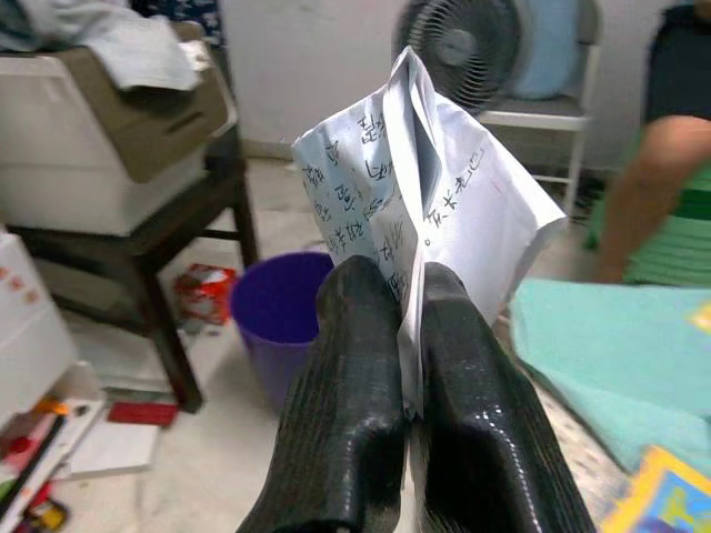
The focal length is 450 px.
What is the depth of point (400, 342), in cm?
7.0
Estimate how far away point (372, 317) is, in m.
0.07
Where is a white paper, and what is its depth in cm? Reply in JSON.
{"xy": [411, 185], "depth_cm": 8.7}
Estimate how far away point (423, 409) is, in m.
0.06
